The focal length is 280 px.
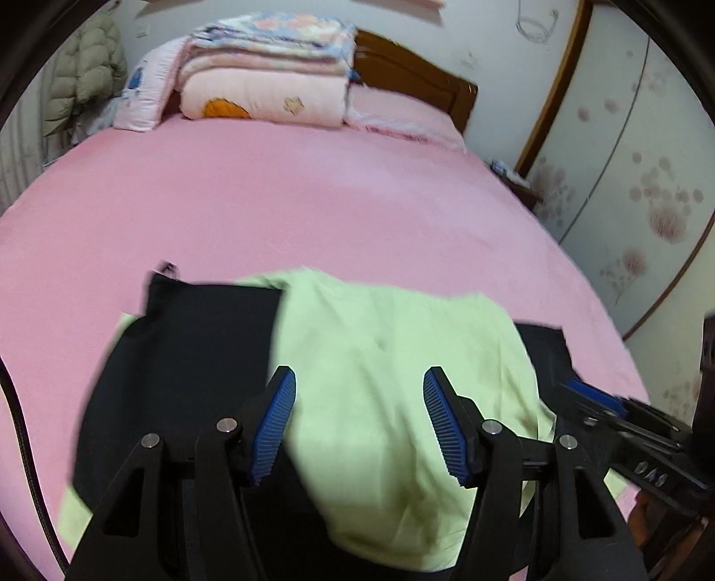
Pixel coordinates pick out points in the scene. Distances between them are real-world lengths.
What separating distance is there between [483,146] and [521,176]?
0.396m

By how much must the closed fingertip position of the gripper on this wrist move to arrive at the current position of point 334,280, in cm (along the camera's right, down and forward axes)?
(-2.2, -5.8, 15.2)

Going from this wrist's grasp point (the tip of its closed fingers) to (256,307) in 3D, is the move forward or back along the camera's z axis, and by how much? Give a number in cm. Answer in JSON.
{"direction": "forward", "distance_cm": 10.7}

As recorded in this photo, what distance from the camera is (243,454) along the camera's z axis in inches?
2.59

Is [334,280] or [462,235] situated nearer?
[334,280]

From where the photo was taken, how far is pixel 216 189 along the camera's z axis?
1.336 feet

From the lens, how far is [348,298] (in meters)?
0.270

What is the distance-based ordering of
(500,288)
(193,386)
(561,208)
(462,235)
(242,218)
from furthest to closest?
(561,208), (462,235), (500,288), (242,218), (193,386)

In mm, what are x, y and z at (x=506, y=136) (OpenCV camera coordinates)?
(1034, -1144, 1442)

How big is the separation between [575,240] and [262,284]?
65.34 inches

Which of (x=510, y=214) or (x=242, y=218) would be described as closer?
(x=242, y=218)

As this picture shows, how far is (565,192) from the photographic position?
124.6 cm

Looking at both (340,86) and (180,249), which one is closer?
(180,249)

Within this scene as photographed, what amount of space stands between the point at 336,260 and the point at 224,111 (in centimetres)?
83.2

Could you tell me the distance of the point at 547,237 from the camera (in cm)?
70.3

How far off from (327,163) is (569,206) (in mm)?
1503

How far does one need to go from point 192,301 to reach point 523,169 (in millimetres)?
2157

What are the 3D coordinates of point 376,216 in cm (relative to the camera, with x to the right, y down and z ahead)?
(3.6, -15.1, 46.5)

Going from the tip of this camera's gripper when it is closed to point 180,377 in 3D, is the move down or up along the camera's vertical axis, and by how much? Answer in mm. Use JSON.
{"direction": "down", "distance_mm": 22}

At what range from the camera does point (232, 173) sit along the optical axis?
460 mm

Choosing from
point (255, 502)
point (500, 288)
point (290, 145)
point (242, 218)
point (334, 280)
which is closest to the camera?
point (255, 502)

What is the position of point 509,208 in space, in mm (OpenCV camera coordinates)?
(497, -310, 763)

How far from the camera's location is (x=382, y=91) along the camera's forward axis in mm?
1105

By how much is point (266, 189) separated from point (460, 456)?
0.483 metres

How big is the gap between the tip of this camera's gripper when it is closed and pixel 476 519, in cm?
9.3

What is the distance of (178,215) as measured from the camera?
33.9 cm

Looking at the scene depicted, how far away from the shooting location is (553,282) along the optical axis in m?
0.500
